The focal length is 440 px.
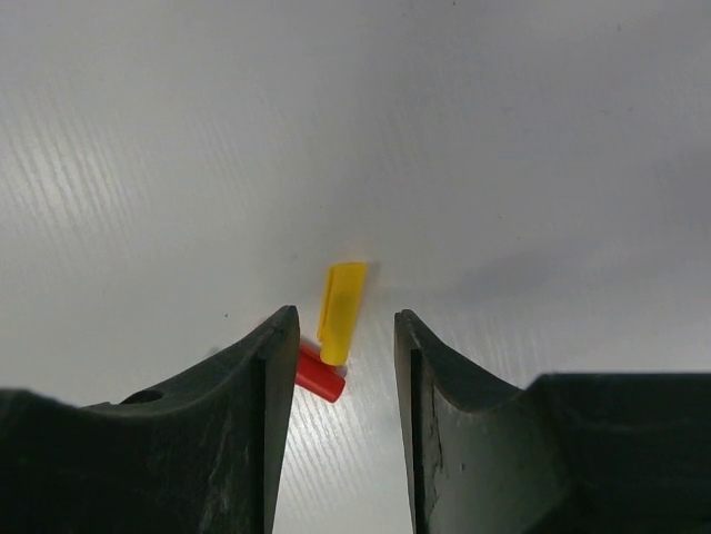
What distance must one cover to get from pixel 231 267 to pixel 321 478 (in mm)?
100

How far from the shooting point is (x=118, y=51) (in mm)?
161

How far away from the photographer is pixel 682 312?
0.576 ft

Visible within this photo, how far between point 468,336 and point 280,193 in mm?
95

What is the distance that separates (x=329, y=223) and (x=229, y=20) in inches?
3.25

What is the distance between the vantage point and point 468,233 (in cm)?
17.1

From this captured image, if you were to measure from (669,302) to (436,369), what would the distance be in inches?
5.56

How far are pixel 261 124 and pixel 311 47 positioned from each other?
3.4 centimetres

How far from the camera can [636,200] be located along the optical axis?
16.8 cm

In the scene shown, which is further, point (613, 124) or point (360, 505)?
point (360, 505)

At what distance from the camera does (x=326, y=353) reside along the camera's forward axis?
0.570 feet

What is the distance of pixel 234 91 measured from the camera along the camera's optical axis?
163 mm

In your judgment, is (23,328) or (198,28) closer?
(198,28)

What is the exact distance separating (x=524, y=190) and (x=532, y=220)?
0.040 feet

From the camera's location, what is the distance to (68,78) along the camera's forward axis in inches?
6.42

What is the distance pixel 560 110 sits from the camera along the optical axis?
0.535 feet

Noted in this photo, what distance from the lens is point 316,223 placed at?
0.562ft

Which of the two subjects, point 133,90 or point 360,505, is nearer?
point 133,90

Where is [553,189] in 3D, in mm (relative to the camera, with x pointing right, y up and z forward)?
(73, 29, 168)

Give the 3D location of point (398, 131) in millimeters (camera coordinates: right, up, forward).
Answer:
(13, 50, 165)

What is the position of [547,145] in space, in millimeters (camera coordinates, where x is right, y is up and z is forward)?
(70, 45, 165)
